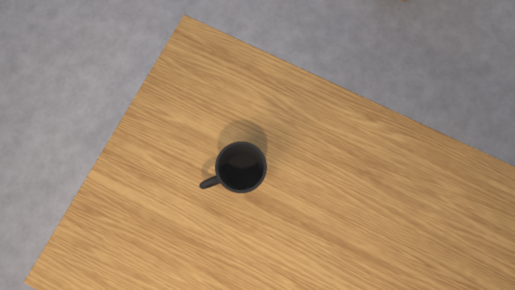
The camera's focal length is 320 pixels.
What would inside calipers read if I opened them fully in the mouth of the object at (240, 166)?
6.8 centimeters

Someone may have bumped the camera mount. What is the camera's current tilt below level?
79 degrees

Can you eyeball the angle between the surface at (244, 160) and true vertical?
90 degrees

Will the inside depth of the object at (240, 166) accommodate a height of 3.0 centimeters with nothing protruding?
yes

